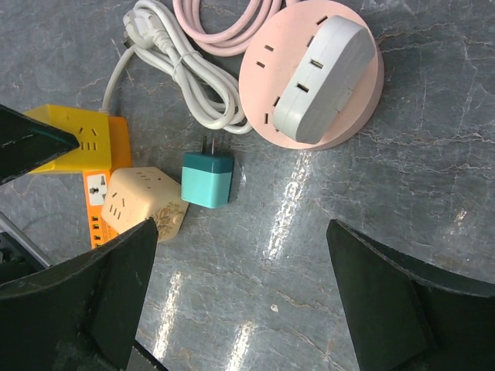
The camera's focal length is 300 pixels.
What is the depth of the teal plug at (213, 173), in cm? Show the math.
Real size: about 4.4 cm
Opposite edges: (183, 169), (231, 176)
Size in the image = sqrt((231 - 183)^2 + (176 - 169)^2) = 49 px
Distance = focal length * real size / size in the image = 300 * 4.4 / 49 = 26.9 cm
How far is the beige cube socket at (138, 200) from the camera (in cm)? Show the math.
Real size: about 7.4 cm
Opposite edges: (107, 192), (185, 212)
Size in the image = sqrt((185 - 107)^2 + (212 - 192)^2) = 81 px
Distance = focal length * real size / size in the image = 300 * 7.4 / 81 = 27.4 cm
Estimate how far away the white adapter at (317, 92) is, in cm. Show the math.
Real size: about 6.2 cm
Opposite edges: (293, 139), (355, 23)
Size in the image = sqrt((355 - 293)^2 + (139 - 23)^2) = 132 px
Distance = focal length * real size / size in the image = 300 * 6.2 / 132 = 14.1 cm
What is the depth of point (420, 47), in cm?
19.6
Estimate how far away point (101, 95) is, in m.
0.365
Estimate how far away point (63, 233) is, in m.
0.435
